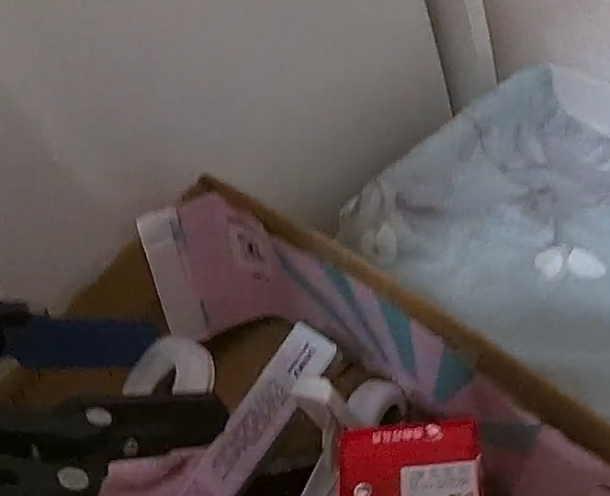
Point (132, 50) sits 27.6 centimeters from the camera.
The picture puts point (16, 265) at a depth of 27.1 centimeters.
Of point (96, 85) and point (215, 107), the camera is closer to point (96, 85).
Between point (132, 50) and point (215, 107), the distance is 6.2 centimeters.
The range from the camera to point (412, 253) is 35.2 centimeters.
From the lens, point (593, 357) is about 27.4 centimeters away.
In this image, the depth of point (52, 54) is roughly 24.7 centimeters.
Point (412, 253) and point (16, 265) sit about 23.3 centimeters from each other.
